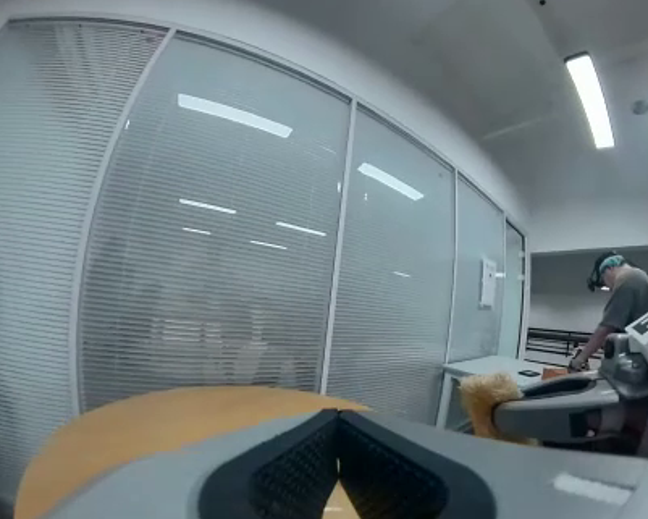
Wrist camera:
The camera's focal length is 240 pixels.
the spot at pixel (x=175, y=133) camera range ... 0.95 meters.
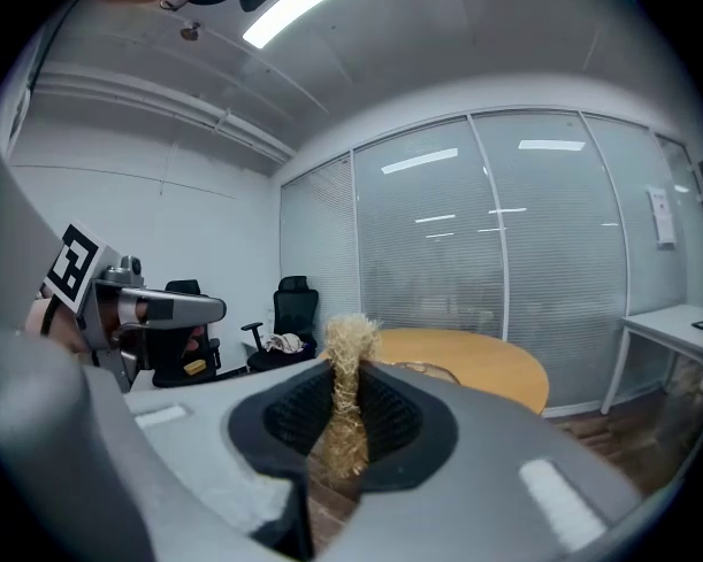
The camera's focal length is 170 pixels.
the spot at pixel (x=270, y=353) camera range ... 1.45 meters.
